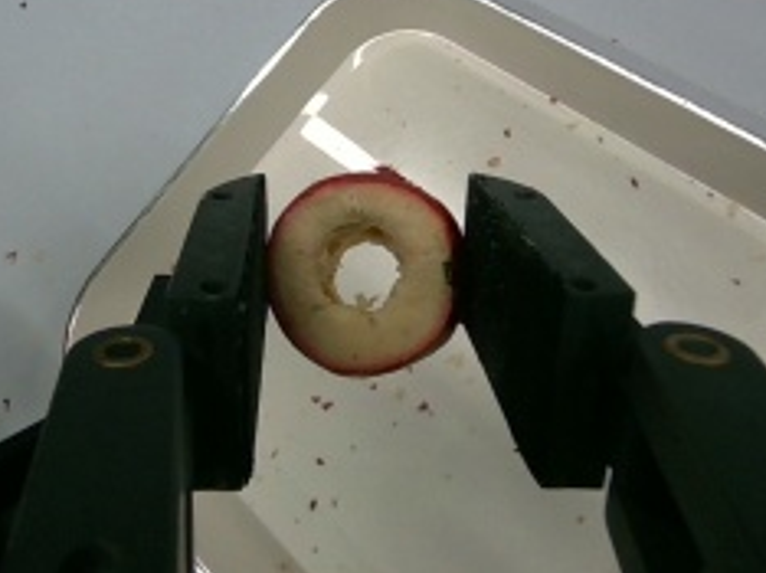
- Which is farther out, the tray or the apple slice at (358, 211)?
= tray
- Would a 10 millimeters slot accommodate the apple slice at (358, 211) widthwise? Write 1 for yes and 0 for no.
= 0
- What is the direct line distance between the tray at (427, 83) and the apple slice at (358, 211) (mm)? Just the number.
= 122
